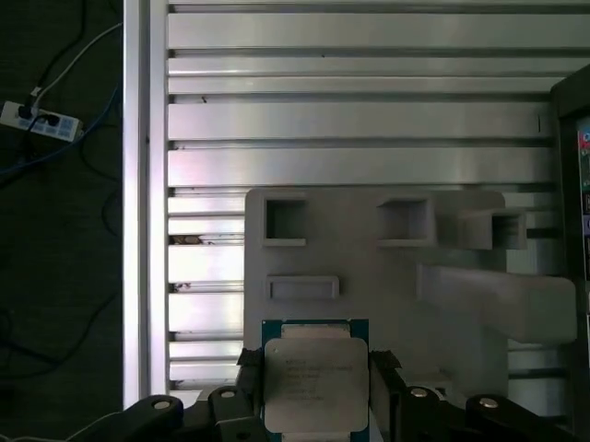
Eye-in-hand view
In camera coordinates, the surface at (552,60) has a depth of 32 centimetres.
From the camera's viewpoint, the closer of the fixture tray located at (369,276) and the cpu located at (313,382) is the cpu.
Subtracting the depth of the surface at (194,81) from that of the surface at (74,201) gives 79 centimetres.
The counter located at (369,120) has a depth from the camera of 31 centimetres.
From the lens, the surface at (274,339) is about 14 centimetres away.
